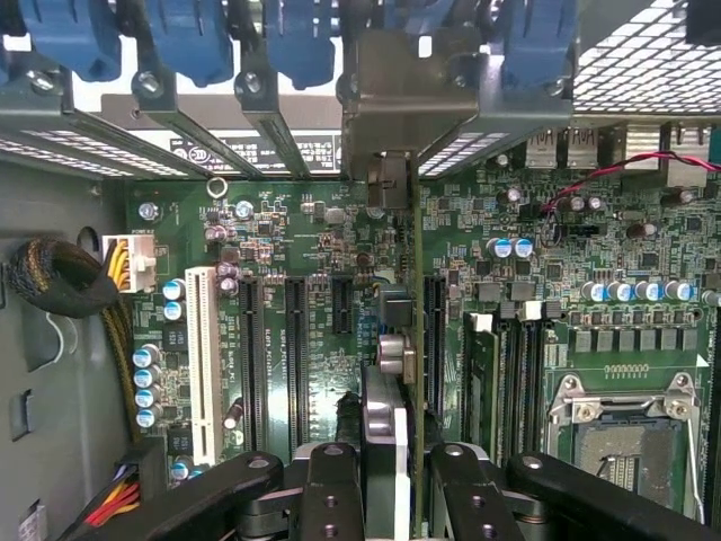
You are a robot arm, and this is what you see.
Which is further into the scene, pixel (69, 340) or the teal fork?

I'd need a view that shows the teal fork, and this one doesn't.

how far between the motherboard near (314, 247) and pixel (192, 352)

Around 6.9 centimetres.

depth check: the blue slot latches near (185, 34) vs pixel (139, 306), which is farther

Pixel (139, 306), by depth.

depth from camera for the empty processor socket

The depth is 21.1 centimetres.

